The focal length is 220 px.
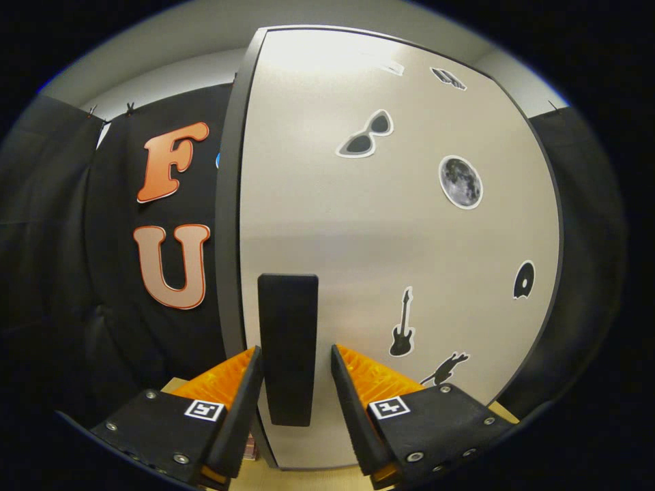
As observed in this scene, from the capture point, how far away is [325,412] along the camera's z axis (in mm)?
148

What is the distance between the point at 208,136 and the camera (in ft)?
2.016

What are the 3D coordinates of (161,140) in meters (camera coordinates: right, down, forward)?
(-0.633, -0.492, 0.571)

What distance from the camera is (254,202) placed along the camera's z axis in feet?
0.470

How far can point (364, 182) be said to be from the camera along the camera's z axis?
0.153 m

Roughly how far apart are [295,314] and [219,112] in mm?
901

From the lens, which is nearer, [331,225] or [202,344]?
[331,225]

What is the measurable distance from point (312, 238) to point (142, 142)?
3.213 feet

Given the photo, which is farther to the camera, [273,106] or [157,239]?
[157,239]

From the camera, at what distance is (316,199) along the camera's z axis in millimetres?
150

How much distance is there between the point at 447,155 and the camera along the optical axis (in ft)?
0.519

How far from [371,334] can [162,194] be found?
2.613 feet

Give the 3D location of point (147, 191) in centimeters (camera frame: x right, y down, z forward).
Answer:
(-65.0, -23.5, 56.9)

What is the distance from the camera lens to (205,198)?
61.2 cm

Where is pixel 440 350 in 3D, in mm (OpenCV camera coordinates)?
(112, 110, 163)

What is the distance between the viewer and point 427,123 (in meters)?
0.158

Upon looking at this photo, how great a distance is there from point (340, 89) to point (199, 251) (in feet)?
2.120

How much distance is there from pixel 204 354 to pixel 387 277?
80.8 centimetres

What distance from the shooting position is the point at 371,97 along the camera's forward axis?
5.98 inches

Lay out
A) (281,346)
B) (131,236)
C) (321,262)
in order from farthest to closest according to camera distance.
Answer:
1. (131,236)
2. (321,262)
3. (281,346)

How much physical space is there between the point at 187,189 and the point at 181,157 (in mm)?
155

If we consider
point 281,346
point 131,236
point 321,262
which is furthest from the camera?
point 131,236

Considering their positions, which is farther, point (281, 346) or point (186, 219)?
point (186, 219)
